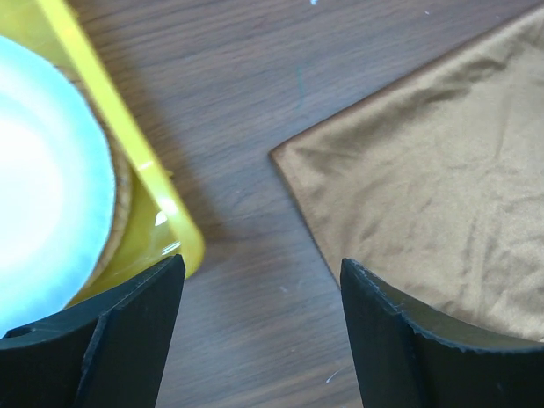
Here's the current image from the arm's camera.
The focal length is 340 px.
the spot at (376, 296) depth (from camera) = 9.8 cm
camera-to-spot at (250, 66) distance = 25.2 cm
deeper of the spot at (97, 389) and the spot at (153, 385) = the spot at (153, 385)
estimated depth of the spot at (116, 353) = 8.7 cm
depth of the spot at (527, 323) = 26.3 cm
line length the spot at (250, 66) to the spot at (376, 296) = 20.5 cm
